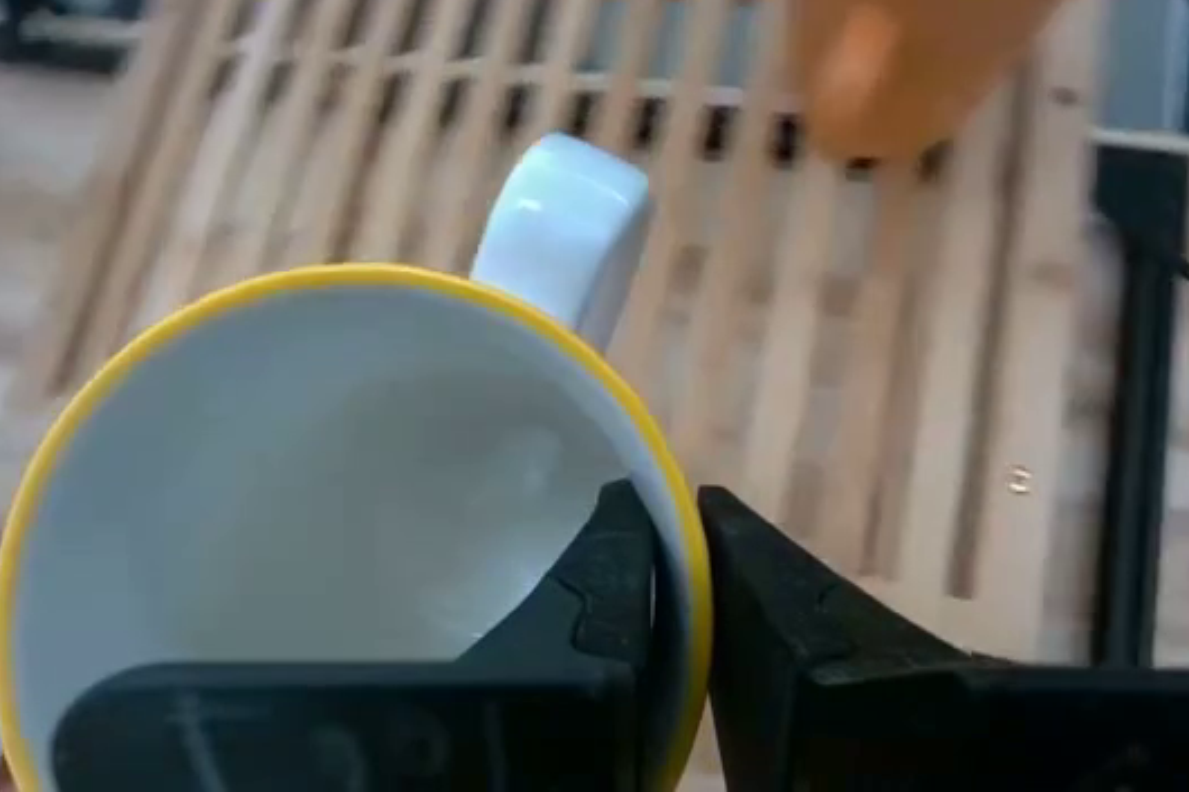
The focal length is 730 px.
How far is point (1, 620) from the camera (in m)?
0.09
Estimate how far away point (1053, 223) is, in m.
0.24
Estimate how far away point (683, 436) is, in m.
0.25
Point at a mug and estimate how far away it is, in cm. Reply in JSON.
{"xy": [317, 474], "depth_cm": 12.2}
